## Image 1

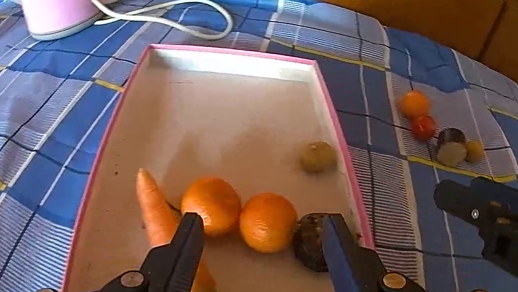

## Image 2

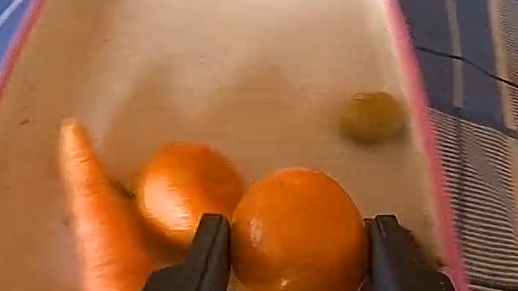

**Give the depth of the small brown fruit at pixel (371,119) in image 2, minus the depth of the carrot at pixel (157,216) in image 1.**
2 in

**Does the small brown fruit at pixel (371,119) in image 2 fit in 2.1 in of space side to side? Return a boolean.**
true

